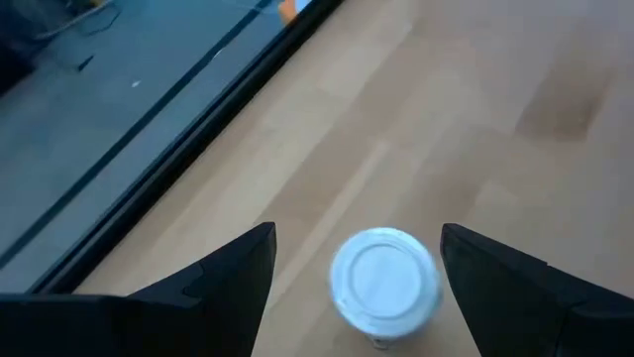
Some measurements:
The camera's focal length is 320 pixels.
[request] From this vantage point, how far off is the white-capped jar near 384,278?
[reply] 0.133 meters
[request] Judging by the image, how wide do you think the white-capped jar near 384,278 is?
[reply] 0.045 meters
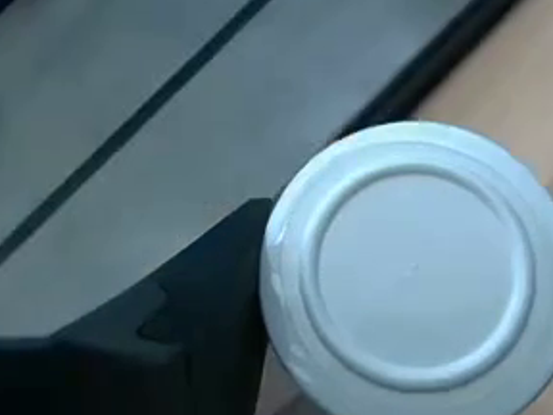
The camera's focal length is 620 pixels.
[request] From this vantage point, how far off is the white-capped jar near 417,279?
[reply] 0.085 meters
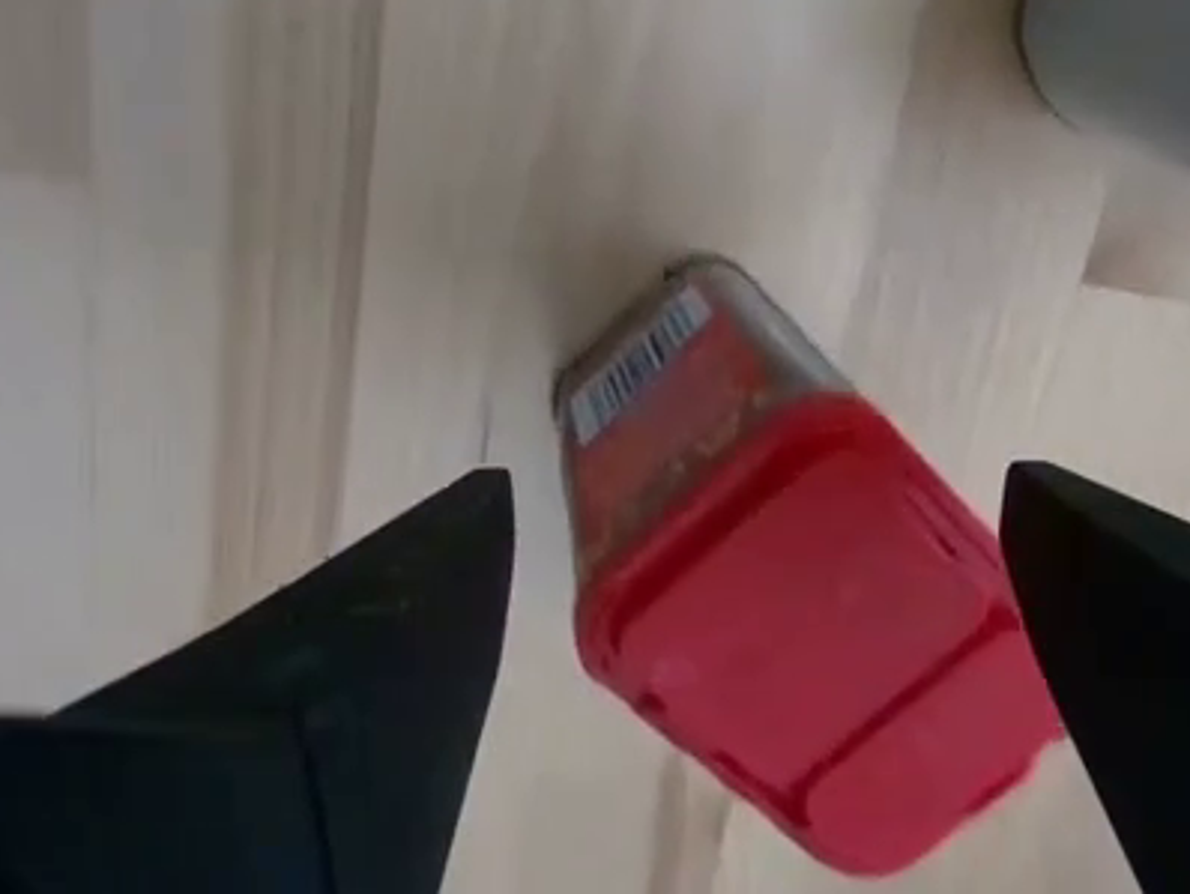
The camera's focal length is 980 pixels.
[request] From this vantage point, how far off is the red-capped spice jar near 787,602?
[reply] 0.117 meters
